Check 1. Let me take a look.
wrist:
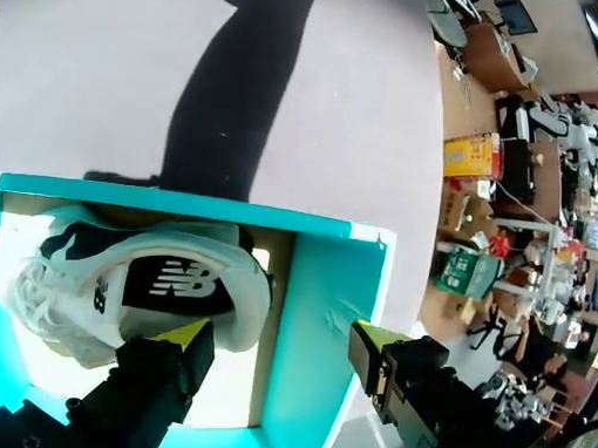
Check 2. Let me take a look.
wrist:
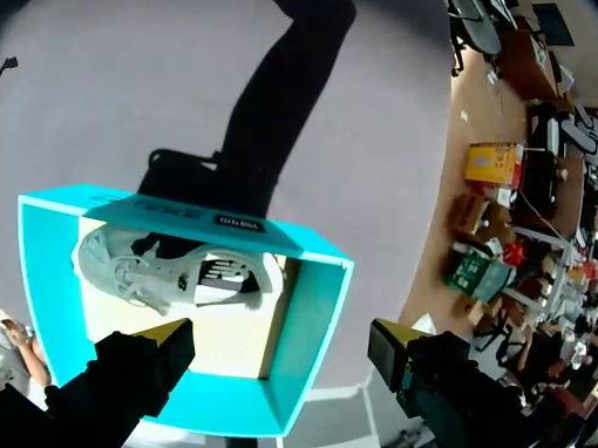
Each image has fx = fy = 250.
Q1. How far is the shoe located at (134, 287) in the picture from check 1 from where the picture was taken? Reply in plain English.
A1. Approximately 16.0 cm.

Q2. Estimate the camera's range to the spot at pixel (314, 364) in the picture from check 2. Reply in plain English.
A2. 25.1 cm from the camera.

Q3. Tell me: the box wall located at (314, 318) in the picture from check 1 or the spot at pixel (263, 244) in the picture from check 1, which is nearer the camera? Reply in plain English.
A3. The box wall located at (314, 318) in the picture from check 1 is in front.

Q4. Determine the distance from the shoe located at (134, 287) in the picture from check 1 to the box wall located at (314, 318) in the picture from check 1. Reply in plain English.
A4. My estimate is 14.9 cm.

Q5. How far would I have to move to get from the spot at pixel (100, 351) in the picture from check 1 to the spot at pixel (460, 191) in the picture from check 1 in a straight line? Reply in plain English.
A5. They're about 166.6 cm apart.

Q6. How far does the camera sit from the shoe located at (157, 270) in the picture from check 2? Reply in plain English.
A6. The depth is 22.0 cm.

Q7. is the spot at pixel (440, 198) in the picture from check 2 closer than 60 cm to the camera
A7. No

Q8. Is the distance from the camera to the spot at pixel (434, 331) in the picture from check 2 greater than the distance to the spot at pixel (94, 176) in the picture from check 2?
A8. Yes

